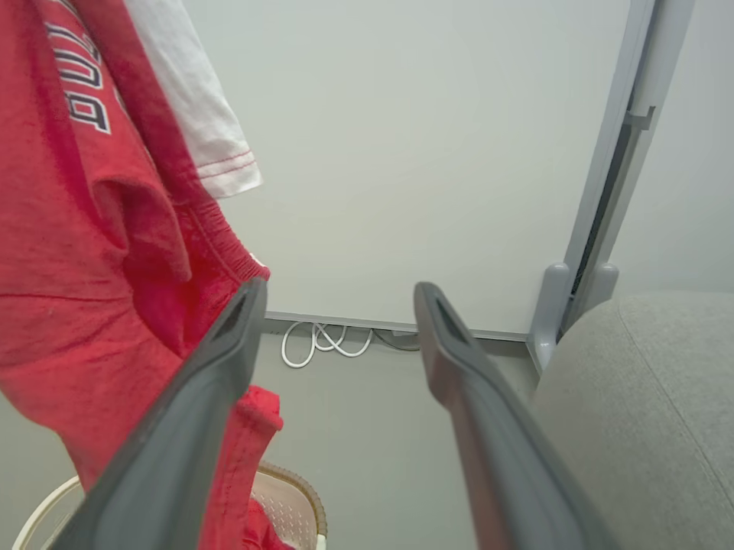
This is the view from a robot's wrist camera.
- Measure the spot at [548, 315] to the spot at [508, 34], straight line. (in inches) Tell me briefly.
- 19.0 inches or so.
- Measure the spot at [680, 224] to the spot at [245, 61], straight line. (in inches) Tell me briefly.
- 29.4 inches or so.
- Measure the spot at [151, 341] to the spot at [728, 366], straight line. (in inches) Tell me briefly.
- 16.0 inches or so.
